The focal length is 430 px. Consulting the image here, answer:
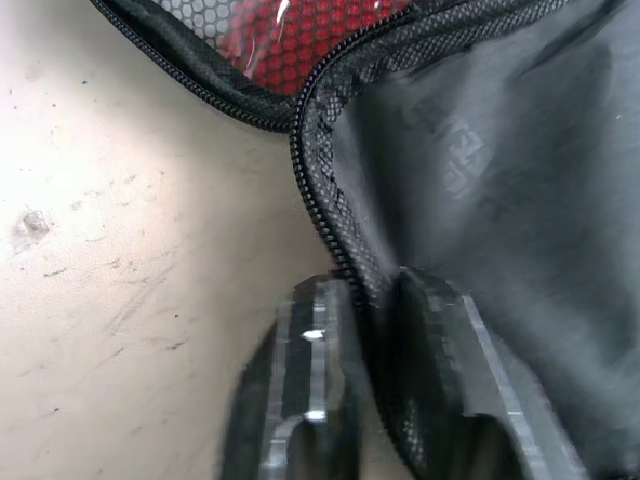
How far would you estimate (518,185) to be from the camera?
0.101 m

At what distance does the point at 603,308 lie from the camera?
0.092 metres

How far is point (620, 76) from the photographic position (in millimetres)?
102

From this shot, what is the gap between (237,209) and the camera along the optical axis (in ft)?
0.367

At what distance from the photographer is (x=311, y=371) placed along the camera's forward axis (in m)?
0.061

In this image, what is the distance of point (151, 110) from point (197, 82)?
2.0 centimetres

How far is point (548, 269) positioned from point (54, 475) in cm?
12.1

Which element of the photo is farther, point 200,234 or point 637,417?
point 200,234

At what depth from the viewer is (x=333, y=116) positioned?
3.82 inches

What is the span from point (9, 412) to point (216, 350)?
0.171 ft

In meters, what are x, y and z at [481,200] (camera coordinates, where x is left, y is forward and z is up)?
(-0.038, 0.100, 0.009)

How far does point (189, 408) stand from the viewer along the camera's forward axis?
0.098 meters

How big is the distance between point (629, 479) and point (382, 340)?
0.055m

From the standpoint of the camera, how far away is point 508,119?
0.104m

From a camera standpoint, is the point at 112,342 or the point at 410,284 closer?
the point at 410,284

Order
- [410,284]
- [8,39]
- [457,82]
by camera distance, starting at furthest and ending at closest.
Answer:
[8,39]
[457,82]
[410,284]

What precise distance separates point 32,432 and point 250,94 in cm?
9.7

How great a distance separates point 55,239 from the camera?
114 mm

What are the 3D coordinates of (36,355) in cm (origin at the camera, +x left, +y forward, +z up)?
(7.1, 10.5, -2.9)

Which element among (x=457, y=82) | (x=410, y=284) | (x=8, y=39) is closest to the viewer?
(x=410, y=284)

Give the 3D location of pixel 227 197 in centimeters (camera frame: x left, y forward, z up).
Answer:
(2.4, 11.3, 1.1)
